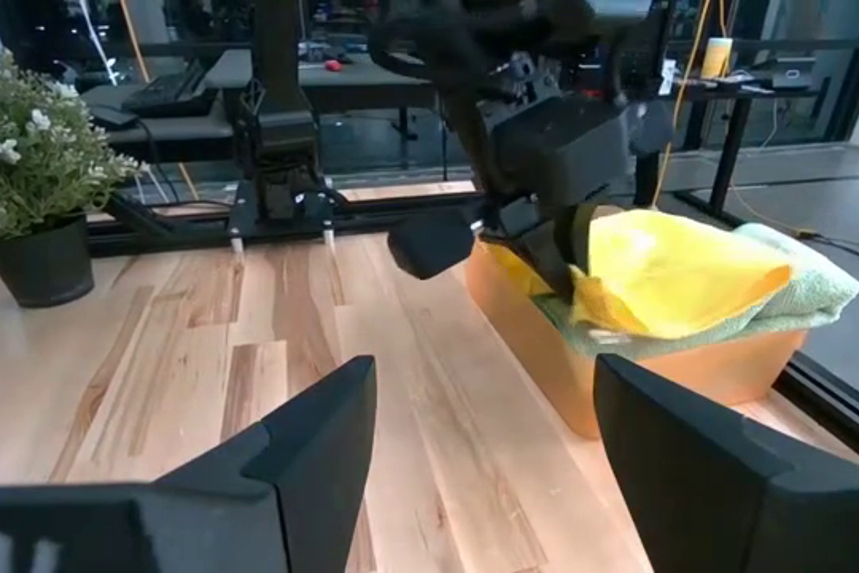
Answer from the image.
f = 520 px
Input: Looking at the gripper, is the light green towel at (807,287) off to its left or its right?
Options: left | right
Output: right
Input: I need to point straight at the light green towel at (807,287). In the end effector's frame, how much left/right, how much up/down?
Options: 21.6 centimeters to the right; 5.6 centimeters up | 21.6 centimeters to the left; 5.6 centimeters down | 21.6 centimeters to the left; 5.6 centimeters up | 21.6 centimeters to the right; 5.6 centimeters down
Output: 21.6 centimeters to the right; 5.6 centimeters down
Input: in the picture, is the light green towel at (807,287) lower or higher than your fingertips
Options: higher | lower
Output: higher
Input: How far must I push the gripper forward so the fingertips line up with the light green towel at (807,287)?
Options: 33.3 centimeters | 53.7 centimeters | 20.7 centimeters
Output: 20.7 centimeters
